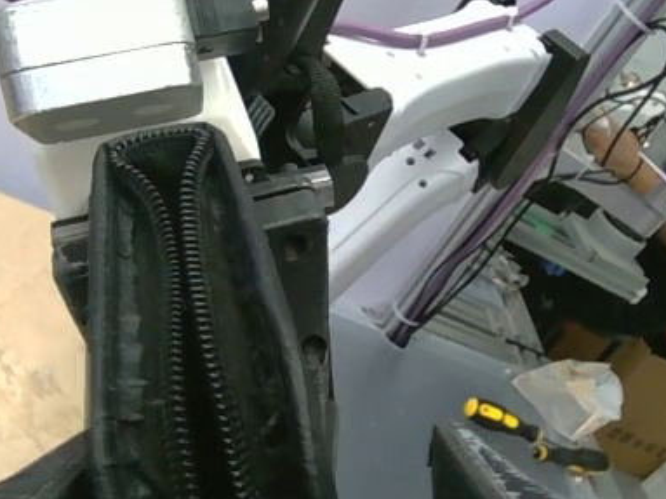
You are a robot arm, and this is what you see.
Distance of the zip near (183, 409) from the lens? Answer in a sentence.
The camera sees the zip near (183, 409) at a depth of 11.4 cm.

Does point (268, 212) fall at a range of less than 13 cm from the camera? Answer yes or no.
No.

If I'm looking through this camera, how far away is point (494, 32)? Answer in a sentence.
The z-distance from the camera to point (494, 32) is 45.6 cm.

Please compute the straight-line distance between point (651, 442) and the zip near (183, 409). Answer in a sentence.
Measured in 3D, the distance from point (651, 442) to the zip near (183, 409) is 273.1 cm.

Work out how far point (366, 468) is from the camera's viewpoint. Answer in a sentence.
Along the camera's viewing axis, point (366, 468) is 68.1 cm out.

